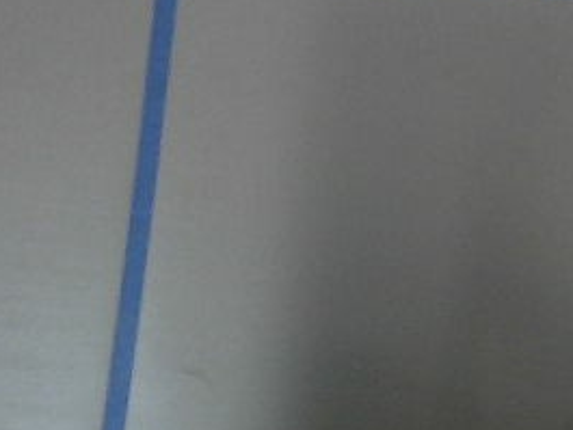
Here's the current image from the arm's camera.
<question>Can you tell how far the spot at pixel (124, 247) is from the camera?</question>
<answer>44.1cm.</answer>
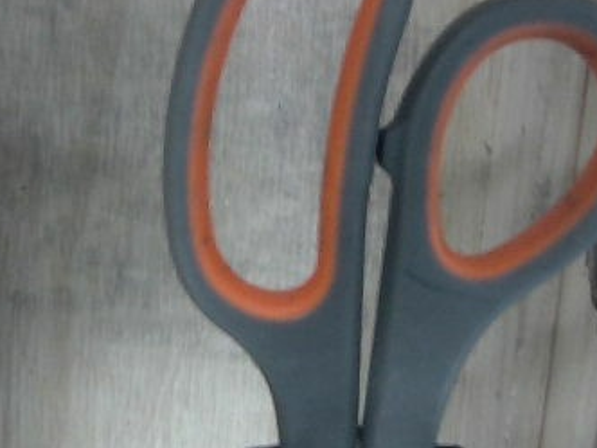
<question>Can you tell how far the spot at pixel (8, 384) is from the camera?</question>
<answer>24.5cm.</answer>
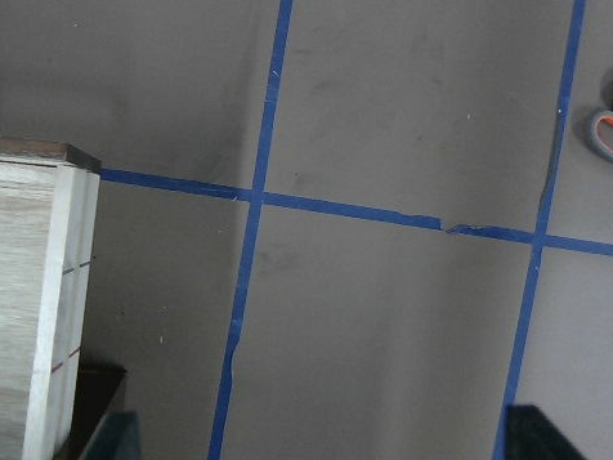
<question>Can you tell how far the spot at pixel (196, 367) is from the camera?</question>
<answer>48.9cm.</answer>
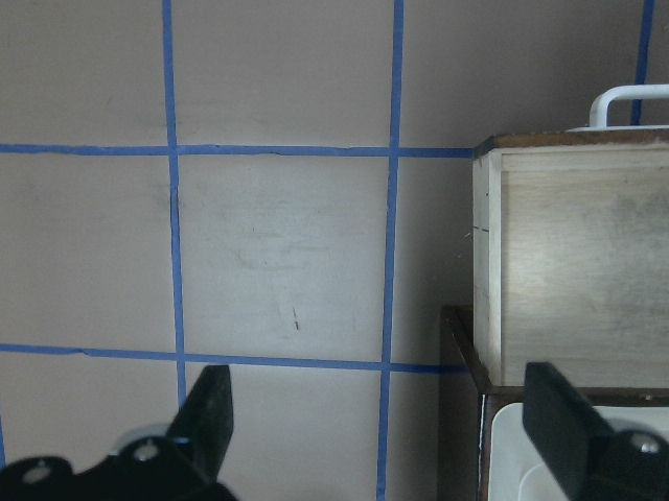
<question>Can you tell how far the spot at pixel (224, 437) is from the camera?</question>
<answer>13.5cm.</answer>
